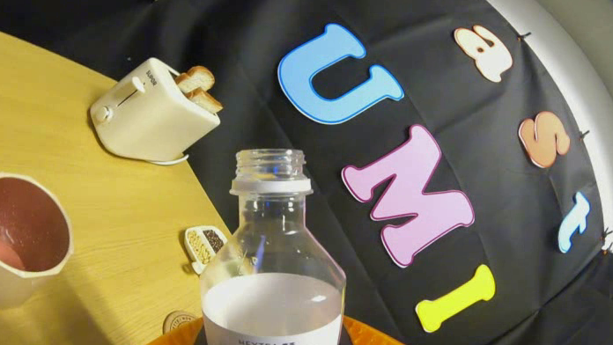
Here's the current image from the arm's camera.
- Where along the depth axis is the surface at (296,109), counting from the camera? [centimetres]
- Roughly 79.1 centimetres.
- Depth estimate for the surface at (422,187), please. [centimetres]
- Around 76.9 centimetres.
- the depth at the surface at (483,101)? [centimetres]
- Its depth is about 79.8 centimetres.
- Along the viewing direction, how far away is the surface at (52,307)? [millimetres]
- Around 149 millimetres.
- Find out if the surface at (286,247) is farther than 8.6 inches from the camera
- Nope.
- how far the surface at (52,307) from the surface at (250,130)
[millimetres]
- Close to 694 millimetres.
